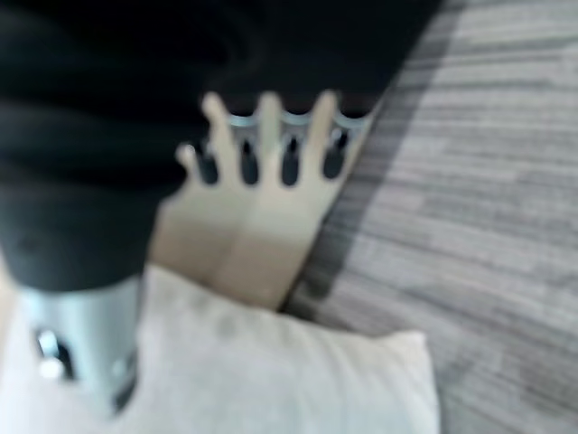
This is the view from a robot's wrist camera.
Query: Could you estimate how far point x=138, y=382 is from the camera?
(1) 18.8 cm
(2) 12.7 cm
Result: 2
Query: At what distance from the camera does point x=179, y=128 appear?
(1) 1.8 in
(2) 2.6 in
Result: 2
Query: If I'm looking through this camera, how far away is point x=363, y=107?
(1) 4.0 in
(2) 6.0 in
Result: 1
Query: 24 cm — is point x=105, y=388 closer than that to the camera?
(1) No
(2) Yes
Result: 2
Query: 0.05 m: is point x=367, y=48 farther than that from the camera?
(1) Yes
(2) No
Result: 1
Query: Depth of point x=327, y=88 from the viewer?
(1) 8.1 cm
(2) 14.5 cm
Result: 1
